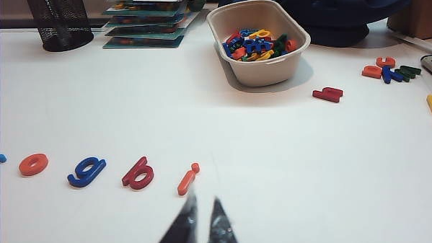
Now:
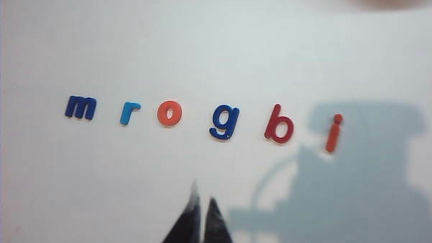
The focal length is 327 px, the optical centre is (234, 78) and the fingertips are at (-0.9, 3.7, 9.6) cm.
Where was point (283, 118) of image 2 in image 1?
[146, 167]
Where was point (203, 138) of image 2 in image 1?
[59, 185]
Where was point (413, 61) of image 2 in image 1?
[262, 135]
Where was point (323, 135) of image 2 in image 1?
[178, 180]
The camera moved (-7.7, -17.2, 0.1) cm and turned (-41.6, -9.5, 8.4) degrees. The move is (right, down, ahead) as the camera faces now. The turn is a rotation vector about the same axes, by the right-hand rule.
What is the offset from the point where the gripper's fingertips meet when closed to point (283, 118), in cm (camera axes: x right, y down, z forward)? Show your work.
In image 1: (146, 167)
Lens distortion: small
Without the rotation = (146, 167) rotated by (41.6, 9.5, -8.4) degrees = (196, -74)
Shift in y = -74 − 118 = -192 px
Pixels from centre = -74 − 78 = -152 px
Depth = (focal length × move down − pixels from centre × move ahead) ÷ shift = (327 × (-17.2) − (-152) × 0.1) ÷ (-192) = (-5624.4 − (-15.2)) ÷ (-192) = -5609.2 ÷ (-192) = 29.2 cm
Right of the camera = (x − centre x) × depth ÷ focal length = (283 − 234) × 29.2 ÷ 327 = 4.4 cm
Down from the camera = (y − centre y) × depth ÷ focal length = (118 − 78) × 29.2 ÷ 327 = 3.6 cm
Offset = (right, down, depth) − fingertips = (4.4, 3.6, 29.2) − (-0.9, 3.7, 9.6) = (5.3, -0.1, 19.6) cm
Between the fingers? no
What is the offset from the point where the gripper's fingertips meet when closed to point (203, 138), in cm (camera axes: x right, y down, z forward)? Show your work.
In image 1: (59, 185)
Lens distortion: small
Without the rotation = (59, 185) rotated by (41.6, 9.5, -8.4) degrees = (122, -42)
Shift in y = -42 − 138 = -180 px
Pixels from centre = -42 − 78 = -120 px
Depth = (focal length × move down − pixels from centre × move ahead) ÷ shift = (327 × (-17.2) − (-120) × 0.1) ÷ (-180) = (-5624.4 − (-12)) ÷ (-180) = -5612.4 ÷ (-180) = 31.2 cm
Right of the camera = (x − centre x) × depth ÷ focal length = (203 − 234) × 31.2 ÷ 327 = -3.0 cm
Down from the camera = (y − centre y) × depth ÷ focal length = (138 − 78) × 31.2 ÷ 327 = 5.7 cm
Offset = (right, down, depth) − fingertips = (-3.0, 5.7, 31.2) − (-0.9, 3.7, 9.6) = (-2.1, 2.0, 21.6) cm
Between the fingers? no
